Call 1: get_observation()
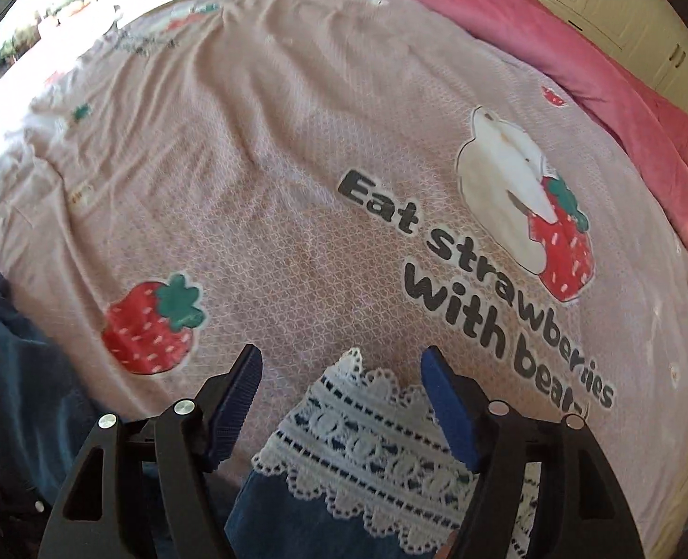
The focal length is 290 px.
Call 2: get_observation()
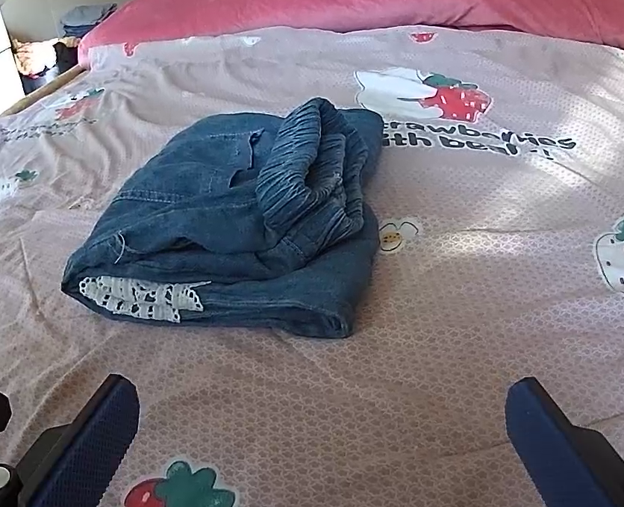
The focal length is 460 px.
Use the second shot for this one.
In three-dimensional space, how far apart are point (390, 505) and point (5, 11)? 99.4 inches
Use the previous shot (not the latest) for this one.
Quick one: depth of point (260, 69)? 7.9 inches
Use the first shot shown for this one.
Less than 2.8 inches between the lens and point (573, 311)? no
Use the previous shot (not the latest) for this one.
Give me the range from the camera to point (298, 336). 5.2 inches
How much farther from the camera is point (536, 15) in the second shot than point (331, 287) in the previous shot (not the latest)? 18.3 inches
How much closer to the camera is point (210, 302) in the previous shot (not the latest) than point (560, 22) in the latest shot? 18.1 inches
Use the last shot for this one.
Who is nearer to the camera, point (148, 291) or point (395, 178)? point (148, 291)
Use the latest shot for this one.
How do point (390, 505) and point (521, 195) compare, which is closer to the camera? point (390, 505)
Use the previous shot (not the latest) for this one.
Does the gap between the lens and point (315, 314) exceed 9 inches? no
